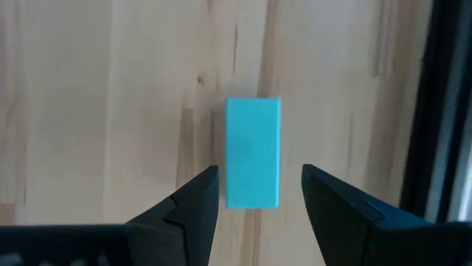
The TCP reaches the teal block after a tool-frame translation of 0.4 cm to the left, 0.0 cm up and 2.4 cm forward.
